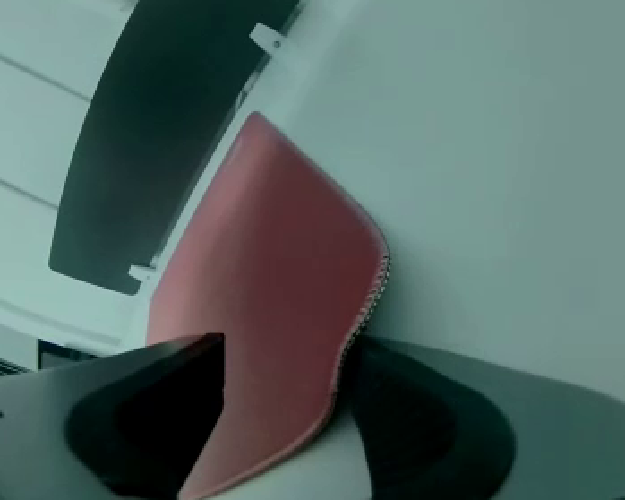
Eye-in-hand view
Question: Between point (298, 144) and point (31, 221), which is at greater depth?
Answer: That would be point (31, 221).

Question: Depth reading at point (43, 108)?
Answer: Point (43, 108) sits about 14.9 inches away.

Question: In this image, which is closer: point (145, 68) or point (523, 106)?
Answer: Point (523, 106) sits closer.

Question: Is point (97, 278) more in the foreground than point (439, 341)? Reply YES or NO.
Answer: NO

